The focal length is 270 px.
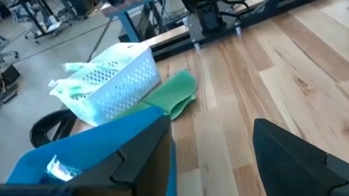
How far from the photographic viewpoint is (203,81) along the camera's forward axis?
1.780 feet

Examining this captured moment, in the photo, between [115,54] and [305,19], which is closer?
[305,19]

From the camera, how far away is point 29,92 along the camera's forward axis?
3.758 meters

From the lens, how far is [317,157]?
7.0 cm

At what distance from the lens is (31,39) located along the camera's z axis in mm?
5598

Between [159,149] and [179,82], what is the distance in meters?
0.466

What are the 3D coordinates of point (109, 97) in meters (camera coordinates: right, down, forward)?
(-0.120, -0.002, 0.519)

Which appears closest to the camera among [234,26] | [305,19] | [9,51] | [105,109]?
[105,109]

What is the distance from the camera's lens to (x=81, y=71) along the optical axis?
0.617m

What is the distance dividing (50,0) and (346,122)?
6024 mm

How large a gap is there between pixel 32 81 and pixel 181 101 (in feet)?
13.665

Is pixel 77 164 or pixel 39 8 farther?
pixel 39 8

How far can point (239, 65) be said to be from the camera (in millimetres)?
531

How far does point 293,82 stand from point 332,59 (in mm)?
79

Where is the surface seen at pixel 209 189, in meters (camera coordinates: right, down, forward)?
(0.044, 0.113, 0.341)

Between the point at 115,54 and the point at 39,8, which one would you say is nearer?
the point at 115,54

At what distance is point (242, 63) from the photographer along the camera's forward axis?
536 mm

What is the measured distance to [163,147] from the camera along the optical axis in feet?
0.281

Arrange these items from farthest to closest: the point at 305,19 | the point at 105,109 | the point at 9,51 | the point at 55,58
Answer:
the point at 9,51 → the point at 55,58 → the point at 305,19 → the point at 105,109

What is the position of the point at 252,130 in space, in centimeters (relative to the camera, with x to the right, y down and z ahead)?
(11.1, 4.7, 38.5)

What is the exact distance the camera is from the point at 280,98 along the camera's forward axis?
1.354 ft

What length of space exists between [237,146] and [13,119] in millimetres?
3488

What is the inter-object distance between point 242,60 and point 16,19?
5808 millimetres
